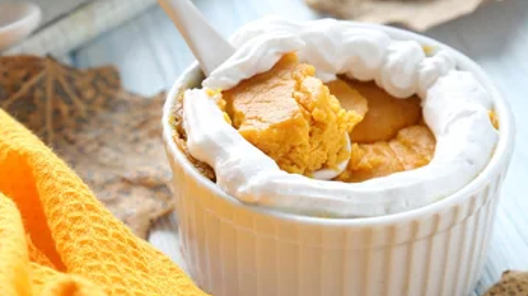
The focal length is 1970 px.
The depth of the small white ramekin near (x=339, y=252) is 51cm.
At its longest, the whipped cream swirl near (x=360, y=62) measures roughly 8cm.
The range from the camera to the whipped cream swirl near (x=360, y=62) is 56cm.
